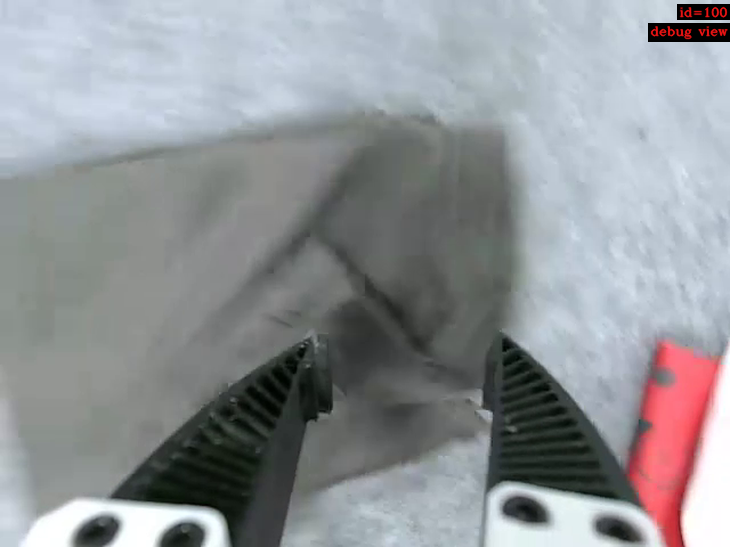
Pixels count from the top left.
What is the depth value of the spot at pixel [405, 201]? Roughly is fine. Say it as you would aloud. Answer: twenty-one centimetres
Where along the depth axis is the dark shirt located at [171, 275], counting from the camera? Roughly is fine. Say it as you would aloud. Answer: twenty centimetres
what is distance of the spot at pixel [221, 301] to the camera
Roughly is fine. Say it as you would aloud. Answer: twenty centimetres
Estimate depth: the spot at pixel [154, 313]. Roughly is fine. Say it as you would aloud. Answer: twenty centimetres
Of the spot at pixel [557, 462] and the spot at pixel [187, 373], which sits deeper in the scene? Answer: the spot at pixel [187, 373]
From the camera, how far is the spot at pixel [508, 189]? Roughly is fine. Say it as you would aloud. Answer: twenty-two centimetres
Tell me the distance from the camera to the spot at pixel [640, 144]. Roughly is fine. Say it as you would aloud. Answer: twenty-three centimetres
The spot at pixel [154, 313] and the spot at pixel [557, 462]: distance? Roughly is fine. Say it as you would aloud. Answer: sixteen centimetres
